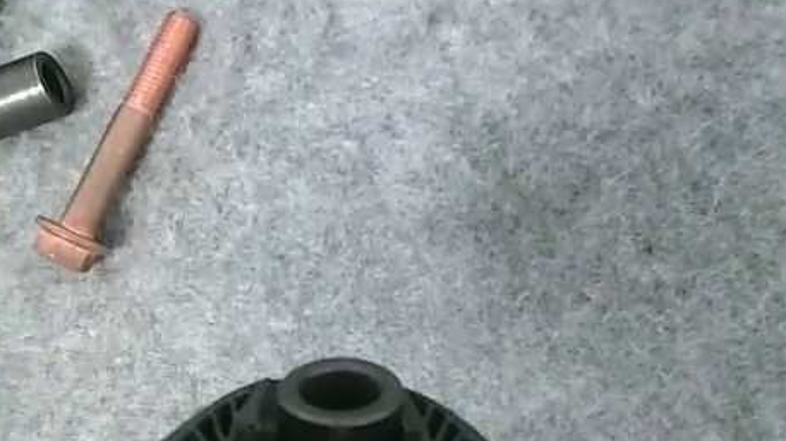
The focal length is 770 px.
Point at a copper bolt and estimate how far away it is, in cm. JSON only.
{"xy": [67, 242], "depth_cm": 20.2}
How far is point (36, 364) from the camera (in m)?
0.22
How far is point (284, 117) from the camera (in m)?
0.21
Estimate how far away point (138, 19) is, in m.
0.22
